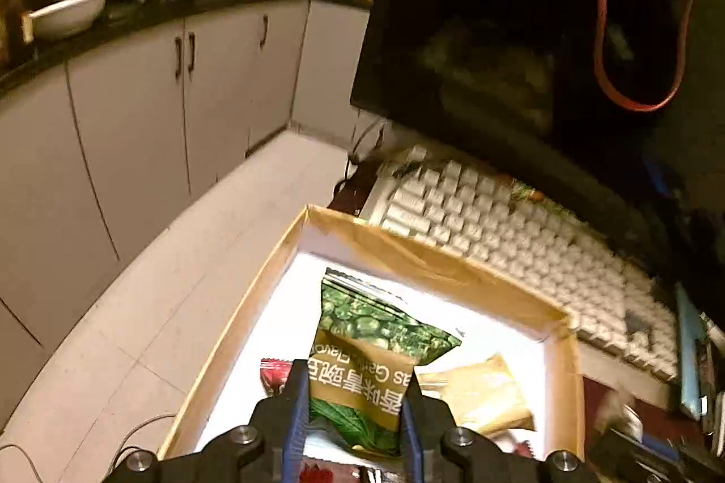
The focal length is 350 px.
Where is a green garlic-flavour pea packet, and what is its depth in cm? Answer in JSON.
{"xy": [367, 350], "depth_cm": 10.4}
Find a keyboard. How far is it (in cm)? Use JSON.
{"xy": [493, 220], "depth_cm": 30.0}
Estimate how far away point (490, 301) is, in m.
0.259
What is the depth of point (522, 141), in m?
0.298
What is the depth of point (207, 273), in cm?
108.1
